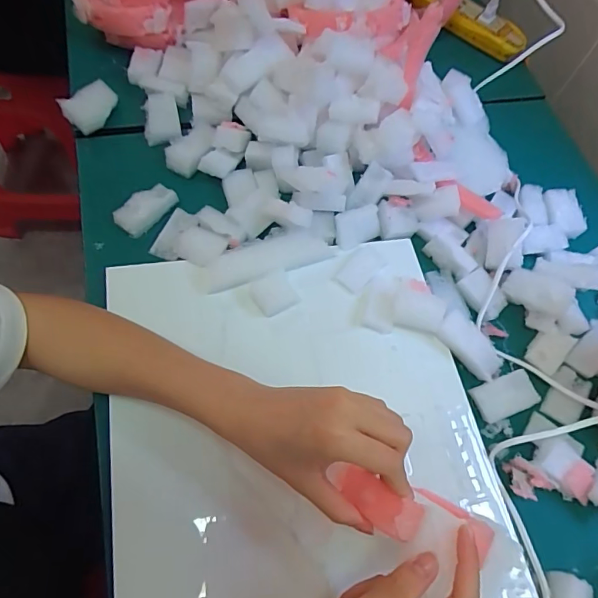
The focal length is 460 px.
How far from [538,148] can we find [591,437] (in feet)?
1.376

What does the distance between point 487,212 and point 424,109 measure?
0.408 feet

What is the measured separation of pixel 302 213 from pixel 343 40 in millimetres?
191

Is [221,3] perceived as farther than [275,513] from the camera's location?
Yes

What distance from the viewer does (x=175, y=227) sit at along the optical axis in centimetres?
44.3

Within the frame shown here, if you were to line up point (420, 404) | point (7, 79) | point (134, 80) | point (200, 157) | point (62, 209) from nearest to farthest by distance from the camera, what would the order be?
point (420, 404), point (200, 157), point (134, 80), point (7, 79), point (62, 209)

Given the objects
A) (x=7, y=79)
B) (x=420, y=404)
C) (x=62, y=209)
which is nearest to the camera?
(x=420, y=404)

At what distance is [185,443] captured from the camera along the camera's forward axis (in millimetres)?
350

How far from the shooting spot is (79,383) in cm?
34.3

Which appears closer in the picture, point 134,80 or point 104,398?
point 104,398

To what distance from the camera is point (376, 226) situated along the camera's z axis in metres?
0.468

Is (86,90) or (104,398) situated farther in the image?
(86,90)

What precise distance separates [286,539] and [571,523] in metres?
0.238

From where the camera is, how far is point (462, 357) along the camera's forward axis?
0.420m

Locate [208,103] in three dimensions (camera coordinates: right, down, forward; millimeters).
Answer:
(-97, -208, 492)

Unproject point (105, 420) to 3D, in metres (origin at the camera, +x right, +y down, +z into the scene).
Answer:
(-0.154, 0.096, 0.359)

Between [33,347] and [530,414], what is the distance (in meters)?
0.421

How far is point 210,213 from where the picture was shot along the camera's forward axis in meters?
0.433

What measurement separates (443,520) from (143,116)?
485mm

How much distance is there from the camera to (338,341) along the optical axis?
0.410 meters

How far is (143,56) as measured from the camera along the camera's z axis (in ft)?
1.749

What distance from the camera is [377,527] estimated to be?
272 millimetres

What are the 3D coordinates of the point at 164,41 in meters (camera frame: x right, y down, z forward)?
(-0.157, -0.300, 0.537)
